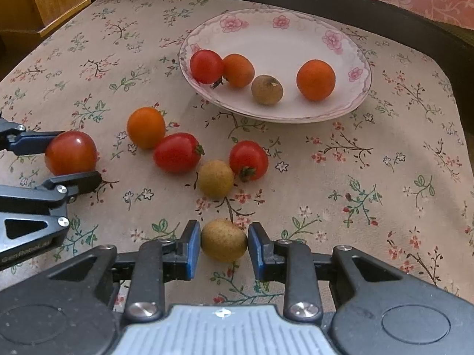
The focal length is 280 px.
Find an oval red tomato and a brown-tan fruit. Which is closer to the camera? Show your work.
Oval red tomato: at (178, 153), depth ~ 19.4 cm
Brown-tan fruit: at (223, 240), depth ~ 13.9 cm
Compare the depths: 13.9 < 19.4
Answer: brown-tan fruit
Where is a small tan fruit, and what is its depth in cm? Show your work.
Pixel: (215, 176)
Edges: (212, 199), (218, 159)
Size in the image = sqrt((218 - 212)**2 + (199 - 159)**2) = 40 px
Real size ~ 2.7 cm
Depth = focal length * real size / size in the image = 280 * 2.7 / 40 = 18.9 cm
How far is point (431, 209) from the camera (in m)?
0.18
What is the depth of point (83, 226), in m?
0.19
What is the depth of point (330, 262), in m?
0.09
